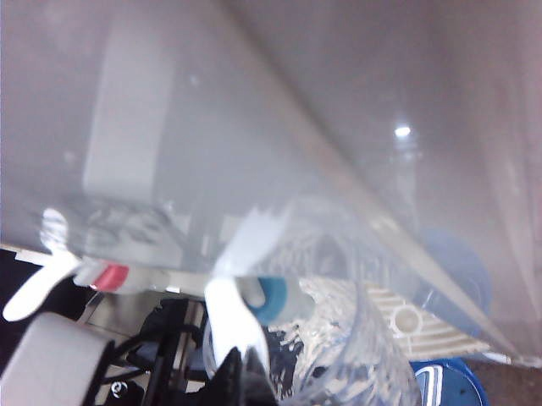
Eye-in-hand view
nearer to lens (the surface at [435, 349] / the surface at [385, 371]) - The surface at [385, 371].
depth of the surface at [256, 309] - 144mm.
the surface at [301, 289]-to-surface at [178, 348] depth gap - 29mm.
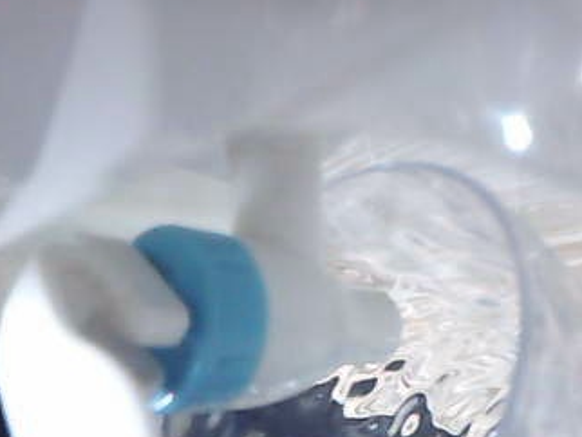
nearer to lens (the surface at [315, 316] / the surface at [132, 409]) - The surface at [132, 409].
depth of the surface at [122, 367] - 82mm.
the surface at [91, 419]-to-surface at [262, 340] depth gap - 23mm.
